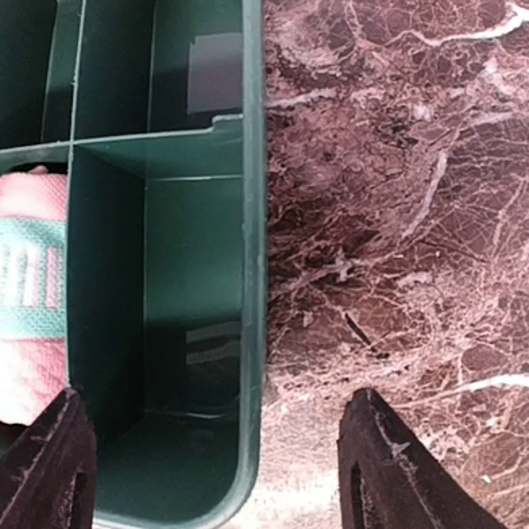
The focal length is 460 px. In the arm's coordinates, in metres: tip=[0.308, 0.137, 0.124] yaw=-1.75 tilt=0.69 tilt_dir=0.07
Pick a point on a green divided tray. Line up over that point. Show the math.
Green divided tray: at (88, 50)
Where the gripper would land: (246, 375)
Gap right in the image ≈ -0.058 m
Gap up in the image ≈ 0.103 m
Image right, in the arm's axes = (cos(yaw), sin(yaw)) = (cos(-1.75), sin(-1.75)) = (-0.178, -0.984)
Image up, in the arm's axes = (-sin(yaw), cos(yaw)) = (0.984, -0.178)
Move = gap right × image right + gap up × image up = -0.058 × (-0.178, -0.984) + 0.103 × (0.984, -0.178) = (0.112, 0.039) m
Target = tip + move = (0.308, 0.137) + (0.112, 0.039) = (0.420, 0.176) m
Length of the move = √(0.112² + 0.039²) = 0.119 m
Lined up before moving (within 0.02 m)? 0.119 ≥ 0.02, so no
